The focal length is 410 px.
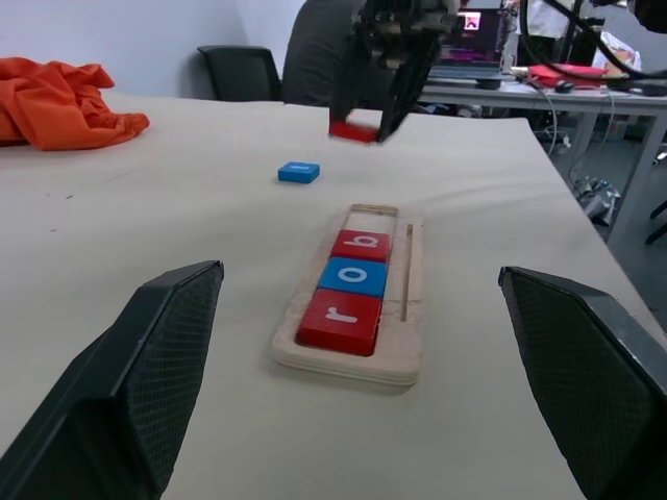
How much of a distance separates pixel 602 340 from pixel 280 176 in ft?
1.01

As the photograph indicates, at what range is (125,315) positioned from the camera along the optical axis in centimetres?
6.8

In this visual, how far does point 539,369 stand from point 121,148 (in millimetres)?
479

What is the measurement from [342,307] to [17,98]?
0.42 meters

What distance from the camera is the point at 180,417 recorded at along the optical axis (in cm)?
7.4

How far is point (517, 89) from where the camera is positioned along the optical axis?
1259 mm

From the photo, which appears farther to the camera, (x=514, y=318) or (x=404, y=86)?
(x=404, y=86)

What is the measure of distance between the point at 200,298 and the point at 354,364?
86mm

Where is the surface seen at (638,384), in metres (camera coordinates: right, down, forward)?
(0.044, 0.019, 0.059)

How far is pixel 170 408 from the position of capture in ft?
0.23

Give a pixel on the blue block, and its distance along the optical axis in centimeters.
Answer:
(299, 173), 33.8 centimeters

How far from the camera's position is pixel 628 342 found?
63 mm

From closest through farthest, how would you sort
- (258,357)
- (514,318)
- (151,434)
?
(151,434) → (514,318) → (258,357)

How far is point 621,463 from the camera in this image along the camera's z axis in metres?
0.06

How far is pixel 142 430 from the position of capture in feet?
0.20

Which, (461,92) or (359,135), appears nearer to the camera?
(359,135)

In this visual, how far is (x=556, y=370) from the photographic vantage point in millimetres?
77

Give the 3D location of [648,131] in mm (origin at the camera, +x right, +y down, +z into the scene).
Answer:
(1041, -403, 1325)
